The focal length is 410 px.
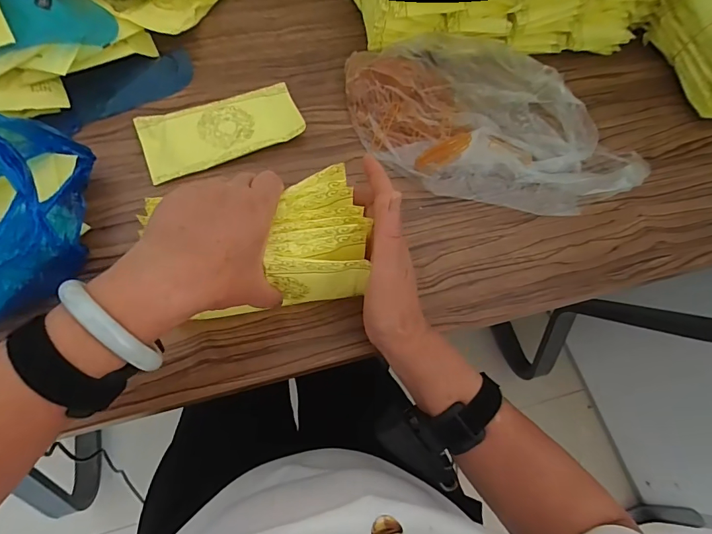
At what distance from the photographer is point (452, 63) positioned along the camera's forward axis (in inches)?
19.59

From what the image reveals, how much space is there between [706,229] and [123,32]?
0.696 meters

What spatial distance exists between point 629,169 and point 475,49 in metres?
0.218

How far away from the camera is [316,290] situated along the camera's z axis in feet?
1.149

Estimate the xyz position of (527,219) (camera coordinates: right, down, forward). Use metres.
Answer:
(0.186, -0.052, 0.444)

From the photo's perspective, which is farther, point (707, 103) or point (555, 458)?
point (707, 103)

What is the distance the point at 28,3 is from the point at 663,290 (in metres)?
0.920

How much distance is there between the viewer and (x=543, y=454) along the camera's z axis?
0.317 m

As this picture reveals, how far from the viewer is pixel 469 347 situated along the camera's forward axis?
1149 mm

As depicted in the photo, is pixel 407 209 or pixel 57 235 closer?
pixel 57 235

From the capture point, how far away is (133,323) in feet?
0.765

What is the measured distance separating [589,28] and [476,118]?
24.6 centimetres

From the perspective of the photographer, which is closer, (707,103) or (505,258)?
(505,258)

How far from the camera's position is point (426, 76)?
0.486m

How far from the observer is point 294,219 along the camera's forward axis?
1.080ft

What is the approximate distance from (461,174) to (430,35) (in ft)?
0.625

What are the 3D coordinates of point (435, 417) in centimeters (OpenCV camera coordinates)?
(6.4, 12.1, 32.9)

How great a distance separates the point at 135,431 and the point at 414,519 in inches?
39.44

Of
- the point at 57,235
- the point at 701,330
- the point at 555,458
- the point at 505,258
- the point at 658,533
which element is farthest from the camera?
the point at 658,533

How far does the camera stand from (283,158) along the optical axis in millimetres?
460

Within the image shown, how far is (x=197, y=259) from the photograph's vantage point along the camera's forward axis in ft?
0.853

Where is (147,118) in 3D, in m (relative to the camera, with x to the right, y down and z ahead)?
(-0.231, -0.165, 0.454)

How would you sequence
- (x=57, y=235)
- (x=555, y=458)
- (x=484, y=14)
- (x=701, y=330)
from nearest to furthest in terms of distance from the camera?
(x=555, y=458)
(x=57, y=235)
(x=484, y=14)
(x=701, y=330)
